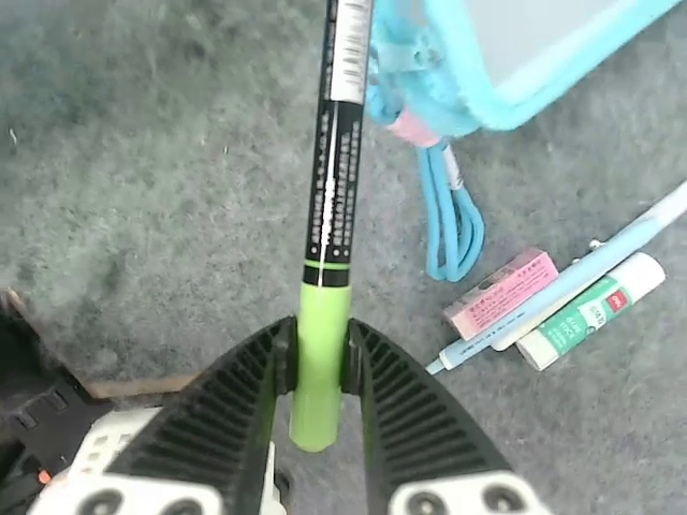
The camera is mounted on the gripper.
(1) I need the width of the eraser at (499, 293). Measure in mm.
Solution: Something like 20 mm.
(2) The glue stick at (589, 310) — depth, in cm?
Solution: Looks like 25.0 cm.
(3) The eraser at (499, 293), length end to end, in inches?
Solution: 2.4 in end to end.
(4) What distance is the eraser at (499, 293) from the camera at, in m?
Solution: 0.244 m.
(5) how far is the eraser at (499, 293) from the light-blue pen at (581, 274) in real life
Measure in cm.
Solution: Best guess: 4.6 cm.
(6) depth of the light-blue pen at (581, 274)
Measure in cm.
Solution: That's 25.2 cm.
